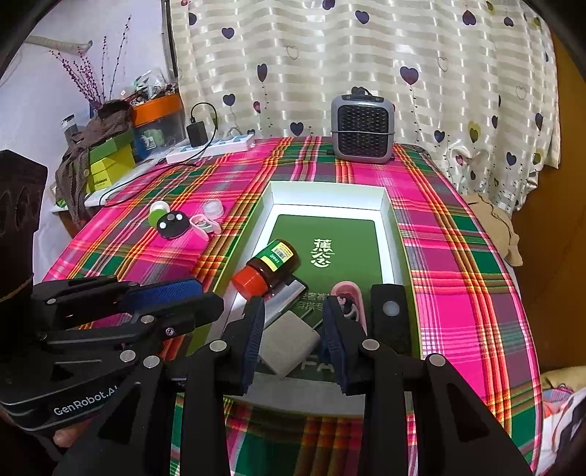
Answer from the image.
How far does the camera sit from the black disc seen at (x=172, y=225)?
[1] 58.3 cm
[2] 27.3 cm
2
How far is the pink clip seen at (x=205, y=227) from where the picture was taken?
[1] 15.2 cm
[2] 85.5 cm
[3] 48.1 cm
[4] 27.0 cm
4
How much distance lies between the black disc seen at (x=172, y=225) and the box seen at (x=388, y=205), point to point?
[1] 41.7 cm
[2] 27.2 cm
2
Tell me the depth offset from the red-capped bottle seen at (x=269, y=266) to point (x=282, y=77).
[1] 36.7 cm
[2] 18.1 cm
1
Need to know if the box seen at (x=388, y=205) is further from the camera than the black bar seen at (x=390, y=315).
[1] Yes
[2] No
1
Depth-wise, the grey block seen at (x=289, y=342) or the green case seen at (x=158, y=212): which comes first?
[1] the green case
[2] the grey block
2
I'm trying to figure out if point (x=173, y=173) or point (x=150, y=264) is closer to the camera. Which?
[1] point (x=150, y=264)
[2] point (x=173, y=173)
1
